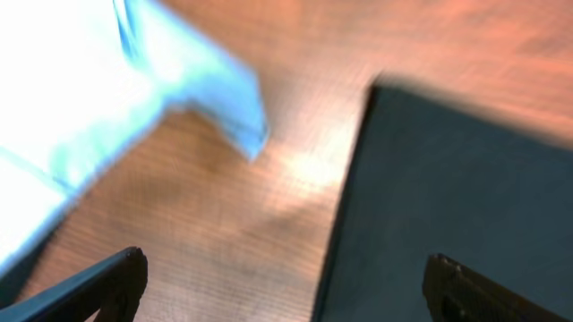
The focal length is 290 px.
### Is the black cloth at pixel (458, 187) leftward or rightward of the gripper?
right

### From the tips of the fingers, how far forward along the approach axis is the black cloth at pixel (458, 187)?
8.8 cm

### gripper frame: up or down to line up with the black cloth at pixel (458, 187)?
down

